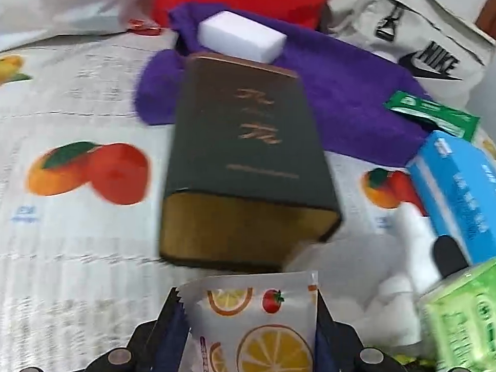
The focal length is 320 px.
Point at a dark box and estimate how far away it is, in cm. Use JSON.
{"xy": [248, 187], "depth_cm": 12.4}
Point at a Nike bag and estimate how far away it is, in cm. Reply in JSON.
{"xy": [378, 9], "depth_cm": 35.4}
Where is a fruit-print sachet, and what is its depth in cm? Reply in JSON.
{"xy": [250, 324], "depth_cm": 9.8}
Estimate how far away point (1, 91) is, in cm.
20.1
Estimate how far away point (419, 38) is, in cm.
36.0
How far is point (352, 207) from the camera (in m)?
0.228
